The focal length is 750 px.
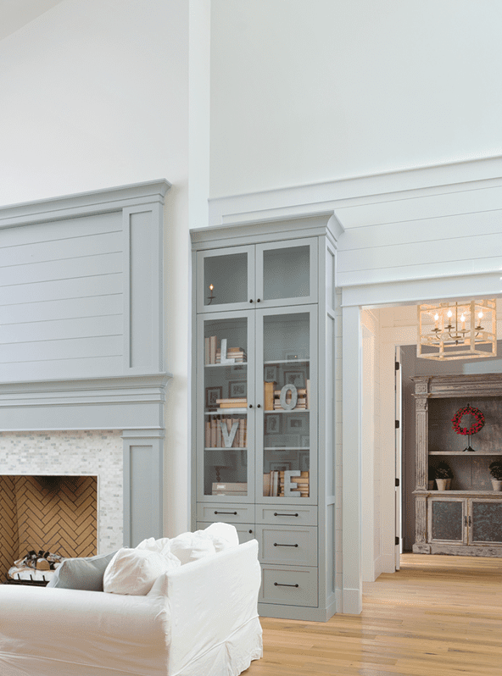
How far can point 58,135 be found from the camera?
6.46 meters

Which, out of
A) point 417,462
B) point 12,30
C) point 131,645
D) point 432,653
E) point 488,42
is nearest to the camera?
point 131,645

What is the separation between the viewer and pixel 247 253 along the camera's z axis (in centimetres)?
587

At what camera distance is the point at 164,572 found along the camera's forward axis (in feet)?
11.3

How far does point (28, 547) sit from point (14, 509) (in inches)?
14.7

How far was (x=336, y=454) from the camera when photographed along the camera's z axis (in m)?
5.79

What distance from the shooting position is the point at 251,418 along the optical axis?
571cm

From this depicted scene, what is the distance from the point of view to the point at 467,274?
5.42 m

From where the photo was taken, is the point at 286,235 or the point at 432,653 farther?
the point at 286,235

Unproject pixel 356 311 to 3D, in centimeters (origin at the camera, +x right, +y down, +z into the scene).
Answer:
(82, -21, 581)

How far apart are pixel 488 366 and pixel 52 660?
284 inches

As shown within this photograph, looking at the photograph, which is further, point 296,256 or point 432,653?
point 296,256

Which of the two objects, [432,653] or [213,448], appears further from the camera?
[213,448]

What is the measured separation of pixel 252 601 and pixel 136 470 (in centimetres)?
177

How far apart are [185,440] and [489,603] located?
9.29 feet

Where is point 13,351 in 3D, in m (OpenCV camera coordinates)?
(-2.04, 0.11, 6.37)

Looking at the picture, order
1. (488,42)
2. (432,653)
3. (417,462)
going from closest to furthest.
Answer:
1. (432,653)
2. (488,42)
3. (417,462)

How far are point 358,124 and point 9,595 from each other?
13.9 ft

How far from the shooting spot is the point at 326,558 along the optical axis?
5.40 meters

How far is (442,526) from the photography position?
30.6 ft

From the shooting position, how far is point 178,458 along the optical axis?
577 centimetres

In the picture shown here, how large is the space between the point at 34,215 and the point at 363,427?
3.59 m

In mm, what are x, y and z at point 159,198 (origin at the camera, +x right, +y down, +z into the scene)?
(-725, -1109, 5915)
